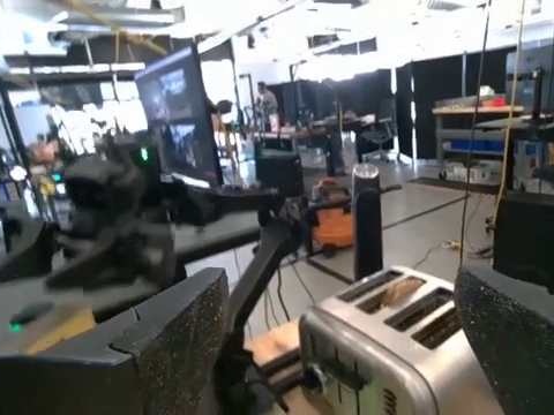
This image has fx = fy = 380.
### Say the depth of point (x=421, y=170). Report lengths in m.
5.33

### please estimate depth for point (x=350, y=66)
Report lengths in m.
5.33

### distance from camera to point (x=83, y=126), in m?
4.57

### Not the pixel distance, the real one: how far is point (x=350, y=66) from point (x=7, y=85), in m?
4.26

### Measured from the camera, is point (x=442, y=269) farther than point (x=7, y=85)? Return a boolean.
False

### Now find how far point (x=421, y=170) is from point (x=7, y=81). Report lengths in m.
5.34

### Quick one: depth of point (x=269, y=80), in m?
5.30

